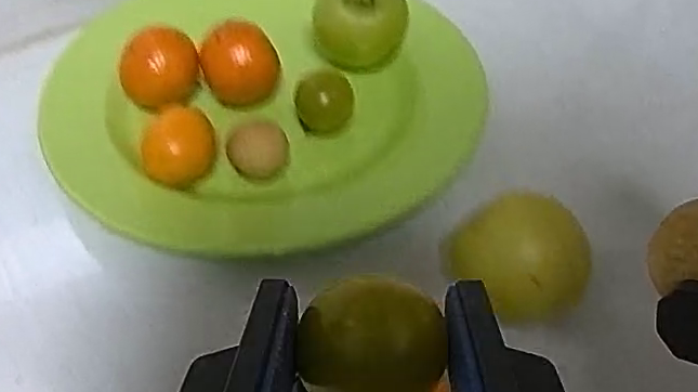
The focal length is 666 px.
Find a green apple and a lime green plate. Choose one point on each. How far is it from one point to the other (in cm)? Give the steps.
Green apple: at (359, 21), depth ≈ 32.3 cm
Lime green plate: at (433, 142), depth ≈ 29.9 cm
Offset across the image ≈ 6.8 cm
Depth offset = 32.3 - 29.9 = 2.4 cm
Straight-line distance = √(offset across the image² + depth offset²) = √(6.8² + 2.4²) = 7.2 cm
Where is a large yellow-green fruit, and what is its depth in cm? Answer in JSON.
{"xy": [520, 259], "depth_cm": 21.9}
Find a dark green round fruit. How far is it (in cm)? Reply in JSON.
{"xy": [373, 349], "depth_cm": 10.6}
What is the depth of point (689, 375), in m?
0.226
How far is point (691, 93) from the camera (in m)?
0.361
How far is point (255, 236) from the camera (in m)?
0.251
